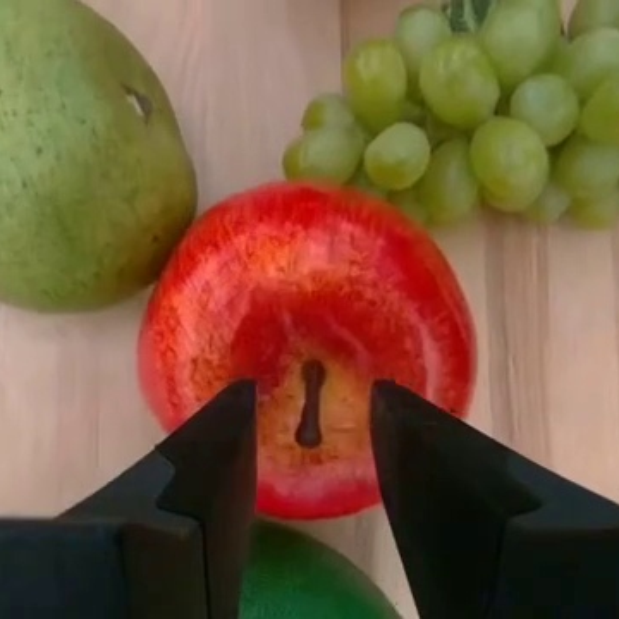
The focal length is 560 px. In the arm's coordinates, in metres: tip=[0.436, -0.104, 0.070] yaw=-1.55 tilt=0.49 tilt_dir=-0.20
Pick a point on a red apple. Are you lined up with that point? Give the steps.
Red apple: pixel (306, 344)
Where the gripper would land: (312, 411)
Error right in the image: about -0.001 m
Error up in the image: about 0.013 m
Image right, in the arm's axes = (cos(yaw), sin(yaw)) = (cos(-1.55), sin(-1.55)) = (0.021, -1.000)
Image up, in the arm's axes = (-sin(yaw), cos(yaw)) = (1.000, 0.021)
Move = error right * image right + error up * image up = -0.001 * (0.021, -1.000) + 0.013 * (1.000, 0.021) = (0.013, 0.001) m
Goal = tip + move = (0.436, -0.104) + (0.013, 0.001) = (0.449, -0.103) m
Distance to move = sqrt(0.013^2 + 0.001^2) = 0.013 m
Lined up (within 0.02 m)? 0.013 < 0.02, so yes
